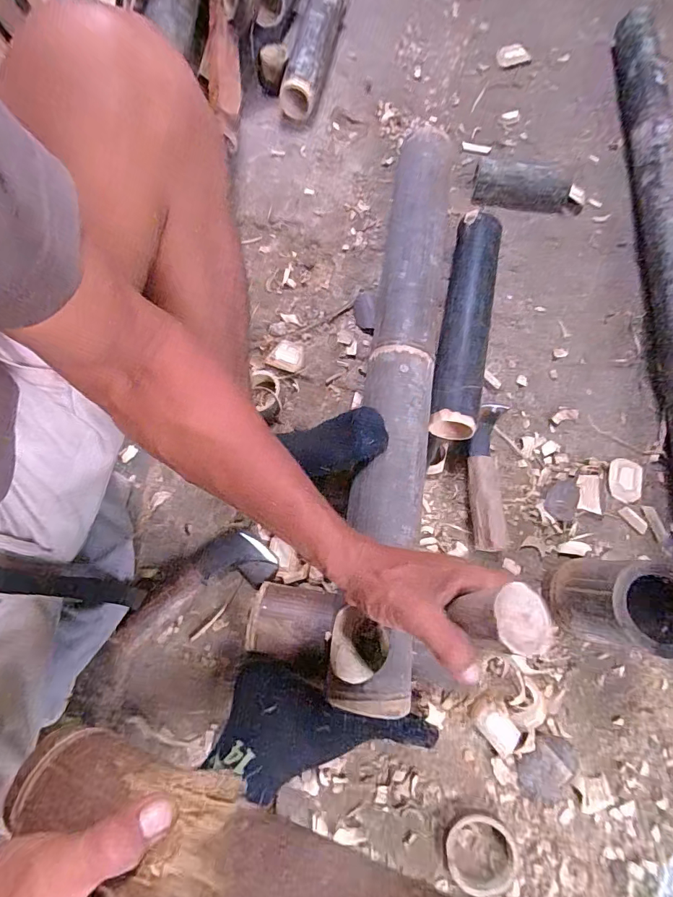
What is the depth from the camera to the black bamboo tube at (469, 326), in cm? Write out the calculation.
Edge pixels: (479, 211), (450, 442)
Physical size across the line of sight: about 35.3 cm
Size in the image = sqrt((479 - 450)^2 + (442 - 211)^2) = 233 px
Focal length: about 430 px
Distance from the camera = focal length * physical size / size in the image = 430 * 35.3 / 233 = 65.1 cm
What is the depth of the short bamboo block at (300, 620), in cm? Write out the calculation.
Edge pixels: (251, 604), (344, 604)
Physical size across the line of sight: about 11.4 cm
Size in the image = 344 - 251 = 93 px
Distance from the camera = focal length * physical size / size in the image = 430 * 11.4 / 93 = 52.7 cm
